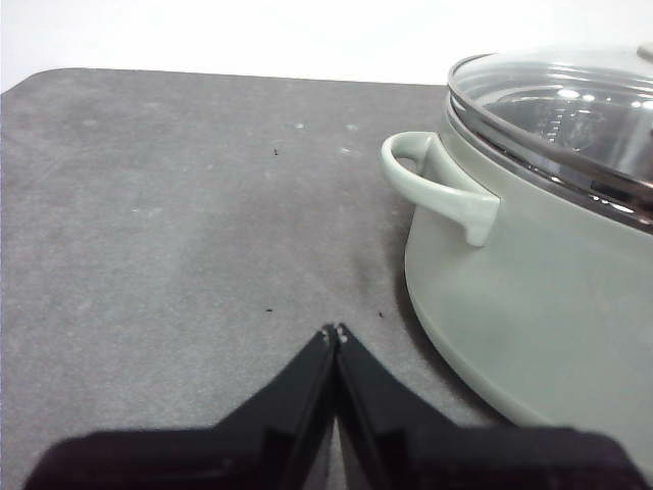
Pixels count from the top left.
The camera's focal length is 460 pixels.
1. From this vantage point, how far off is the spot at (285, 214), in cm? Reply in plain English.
Roughly 40.2 centimeters from the viewpoint.
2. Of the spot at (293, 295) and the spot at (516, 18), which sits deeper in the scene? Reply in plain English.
The spot at (516, 18) is the more distant one.
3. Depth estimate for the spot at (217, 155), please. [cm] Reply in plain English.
It's about 48.5 centimeters away.
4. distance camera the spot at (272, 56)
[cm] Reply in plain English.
Approximately 71.4 centimeters.
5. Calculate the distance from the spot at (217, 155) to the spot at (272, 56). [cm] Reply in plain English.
Straight line: 30.2 centimeters.
